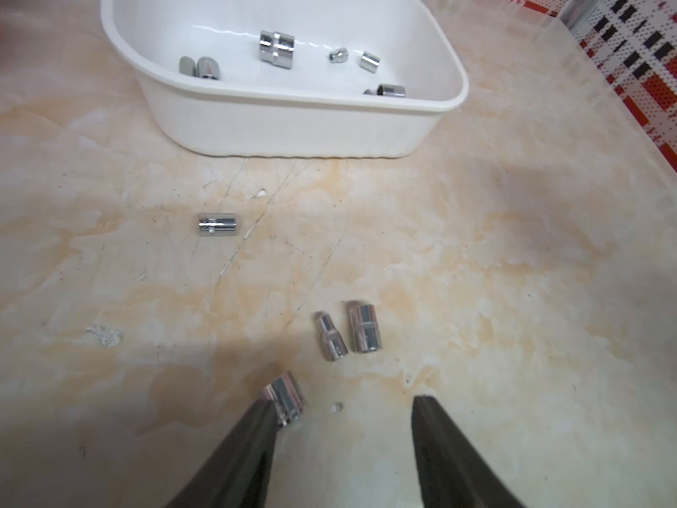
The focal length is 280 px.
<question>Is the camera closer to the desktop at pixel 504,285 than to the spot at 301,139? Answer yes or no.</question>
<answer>No.</answer>
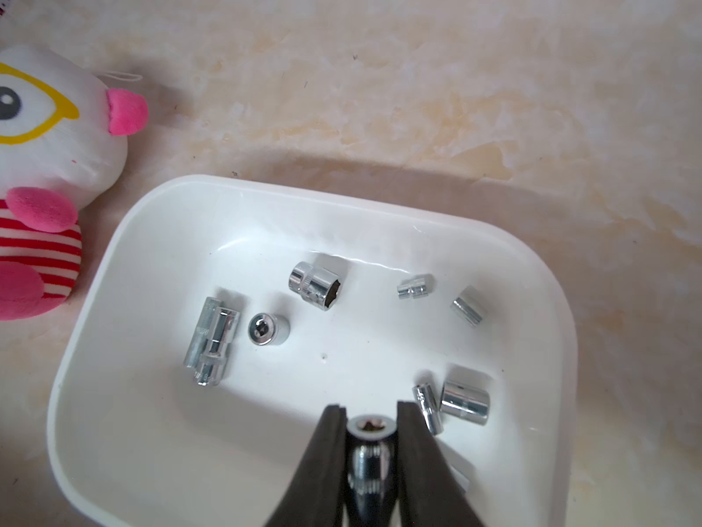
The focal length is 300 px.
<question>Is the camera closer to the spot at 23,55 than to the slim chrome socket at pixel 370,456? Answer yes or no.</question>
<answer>No.</answer>
